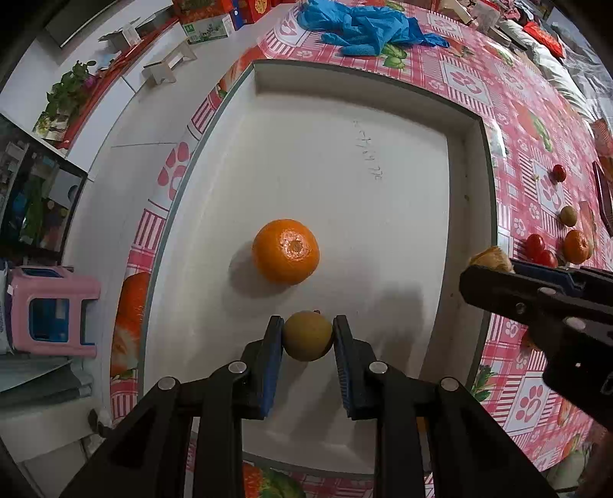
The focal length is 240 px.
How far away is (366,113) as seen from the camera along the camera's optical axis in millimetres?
172

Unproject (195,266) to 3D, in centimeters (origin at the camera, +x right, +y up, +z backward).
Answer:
(-8.2, -0.3, -15.6)

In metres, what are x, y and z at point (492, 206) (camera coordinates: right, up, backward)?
(0.131, 0.039, -0.128)

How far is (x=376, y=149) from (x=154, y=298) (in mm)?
192

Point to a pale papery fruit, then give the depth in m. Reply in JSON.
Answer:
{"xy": [489, 255], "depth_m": 0.092}

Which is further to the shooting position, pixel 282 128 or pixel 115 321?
pixel 282 128

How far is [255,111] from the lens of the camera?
17.6 centimetres

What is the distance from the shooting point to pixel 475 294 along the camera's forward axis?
0.286ft

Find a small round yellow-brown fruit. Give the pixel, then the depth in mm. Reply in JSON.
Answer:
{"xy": [307, 335], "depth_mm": 105}

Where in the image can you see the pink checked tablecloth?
(471,77)

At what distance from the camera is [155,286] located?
12.6 cm

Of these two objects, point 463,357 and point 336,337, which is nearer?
point 336,337

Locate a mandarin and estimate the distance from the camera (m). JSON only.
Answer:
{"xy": [285, 251], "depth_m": 0.123}

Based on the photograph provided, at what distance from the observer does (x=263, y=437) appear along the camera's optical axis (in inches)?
5.38

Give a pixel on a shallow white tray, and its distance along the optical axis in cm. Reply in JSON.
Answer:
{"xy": [471, 126], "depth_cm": 15.2}

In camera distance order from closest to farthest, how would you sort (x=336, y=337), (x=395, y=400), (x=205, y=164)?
1. (x=395, y=400)
2. (x=336, y=337)
3. (x=205, y=164)

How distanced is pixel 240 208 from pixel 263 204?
1.7 centimetres

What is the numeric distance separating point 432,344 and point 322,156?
0.525 feet

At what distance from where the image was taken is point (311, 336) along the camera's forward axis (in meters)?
0.105

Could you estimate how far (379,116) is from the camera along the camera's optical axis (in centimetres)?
17.2

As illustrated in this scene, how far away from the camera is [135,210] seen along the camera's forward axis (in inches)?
9.08

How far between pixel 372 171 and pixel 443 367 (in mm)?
156
